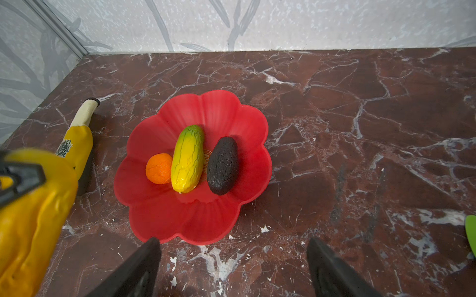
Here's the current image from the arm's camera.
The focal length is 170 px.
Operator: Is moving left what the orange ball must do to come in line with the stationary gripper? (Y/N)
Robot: N
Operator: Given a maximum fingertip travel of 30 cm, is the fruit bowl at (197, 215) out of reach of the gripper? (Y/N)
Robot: N
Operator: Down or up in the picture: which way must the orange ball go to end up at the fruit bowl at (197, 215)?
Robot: down
